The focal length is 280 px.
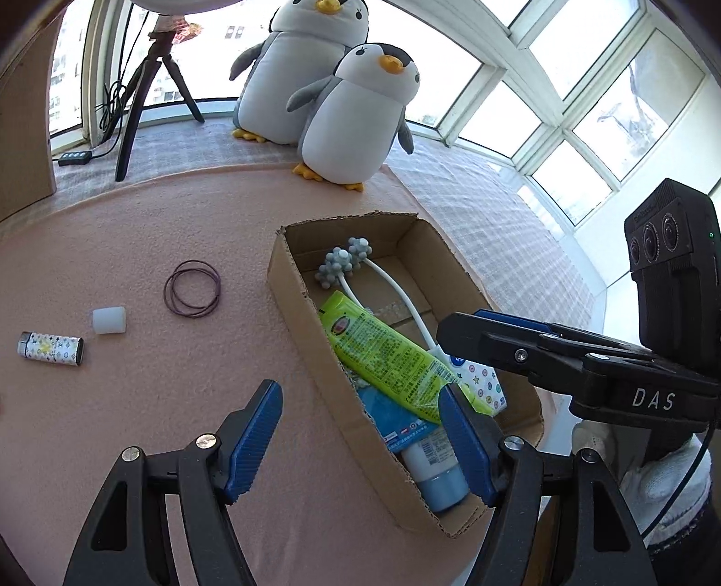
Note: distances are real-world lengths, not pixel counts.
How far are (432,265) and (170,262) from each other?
267mm

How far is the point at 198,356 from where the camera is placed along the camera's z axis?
18.6 centimetres

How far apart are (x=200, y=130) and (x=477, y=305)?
470 millimetres

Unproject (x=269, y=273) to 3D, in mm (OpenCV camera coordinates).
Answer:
(-79, -17, 237)

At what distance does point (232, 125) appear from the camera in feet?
1.249

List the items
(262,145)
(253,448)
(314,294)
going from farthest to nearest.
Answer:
(262,145) > (314,294) > (253,448)

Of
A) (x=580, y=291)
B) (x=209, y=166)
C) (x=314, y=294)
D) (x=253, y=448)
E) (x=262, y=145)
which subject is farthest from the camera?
(x=580, y=291)

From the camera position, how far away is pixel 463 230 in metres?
0.476

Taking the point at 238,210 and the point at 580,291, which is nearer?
the point at 238,210

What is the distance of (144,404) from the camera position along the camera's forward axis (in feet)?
0.481

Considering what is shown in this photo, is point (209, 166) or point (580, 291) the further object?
point (580, 291)

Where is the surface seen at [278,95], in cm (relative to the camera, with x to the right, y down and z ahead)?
(-11.4, -28.1, 31.6)

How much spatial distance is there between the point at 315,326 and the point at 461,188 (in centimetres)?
57.1

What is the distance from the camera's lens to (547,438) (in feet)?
0.947

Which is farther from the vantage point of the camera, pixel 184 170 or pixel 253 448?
pixel 184 170

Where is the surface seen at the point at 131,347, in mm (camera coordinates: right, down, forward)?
(-178, 39, 162)

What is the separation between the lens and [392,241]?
315 millimetres

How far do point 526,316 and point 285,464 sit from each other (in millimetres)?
427

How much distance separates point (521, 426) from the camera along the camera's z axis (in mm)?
233

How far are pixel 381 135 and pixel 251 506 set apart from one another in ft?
1.312

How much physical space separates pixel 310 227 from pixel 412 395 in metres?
0.151

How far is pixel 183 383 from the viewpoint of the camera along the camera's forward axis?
0.169 meters

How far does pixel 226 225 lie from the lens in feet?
0.866
